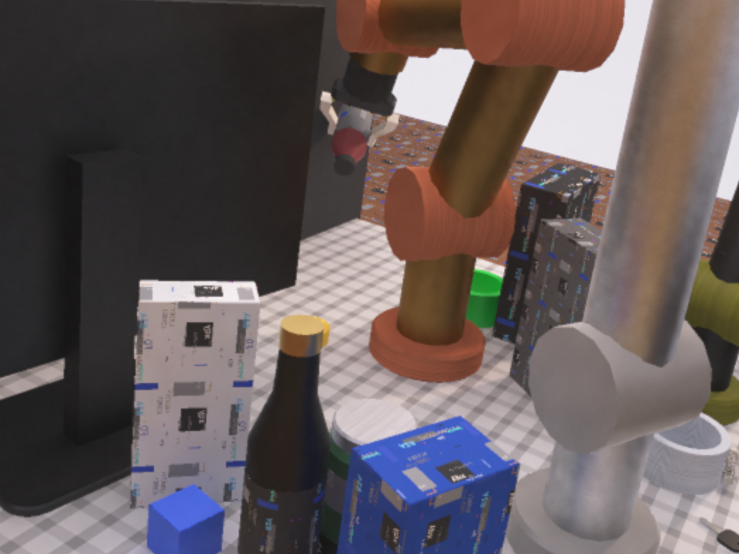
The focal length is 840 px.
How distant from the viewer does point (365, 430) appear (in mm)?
649

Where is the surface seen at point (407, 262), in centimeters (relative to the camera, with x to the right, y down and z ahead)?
(4.6, -1.8, 100.1)

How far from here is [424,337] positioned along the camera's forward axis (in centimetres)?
100.7

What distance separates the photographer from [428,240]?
0.930 meters

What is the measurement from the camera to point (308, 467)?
0.601m

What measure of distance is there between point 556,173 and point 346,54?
15.96 inches

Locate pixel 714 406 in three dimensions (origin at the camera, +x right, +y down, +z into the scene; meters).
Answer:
(0.401, 0.151, 0.966)

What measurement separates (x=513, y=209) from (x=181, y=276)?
1.235ft

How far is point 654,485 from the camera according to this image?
2.820 feet

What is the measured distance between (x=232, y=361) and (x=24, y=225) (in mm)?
202

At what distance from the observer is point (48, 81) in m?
0.673

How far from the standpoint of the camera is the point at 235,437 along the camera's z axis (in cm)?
74.0

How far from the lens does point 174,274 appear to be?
33.22 inches

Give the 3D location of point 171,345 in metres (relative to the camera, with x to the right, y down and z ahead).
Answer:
(-0.158, 0.054, 0.691)

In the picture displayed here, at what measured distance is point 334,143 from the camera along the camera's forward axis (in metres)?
1.228

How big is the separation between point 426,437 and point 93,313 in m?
0.337

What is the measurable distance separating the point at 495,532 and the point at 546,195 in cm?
54.4
